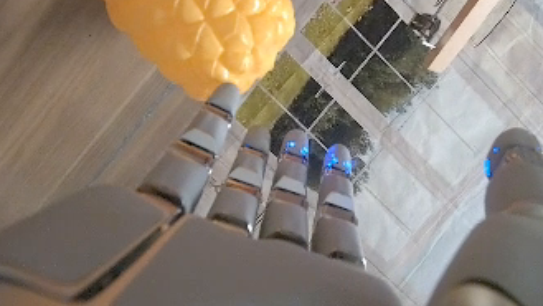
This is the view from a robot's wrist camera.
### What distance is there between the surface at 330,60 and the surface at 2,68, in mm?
554 millimetres.

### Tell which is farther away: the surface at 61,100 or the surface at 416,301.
The surface at 416,301.

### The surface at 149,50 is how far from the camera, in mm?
204 millimetres.

